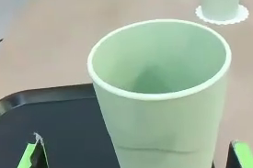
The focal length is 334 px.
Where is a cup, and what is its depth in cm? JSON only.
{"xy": [159, 115], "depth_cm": 17.0}
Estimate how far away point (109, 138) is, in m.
0.353
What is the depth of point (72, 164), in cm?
32.5
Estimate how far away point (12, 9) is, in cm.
295.9
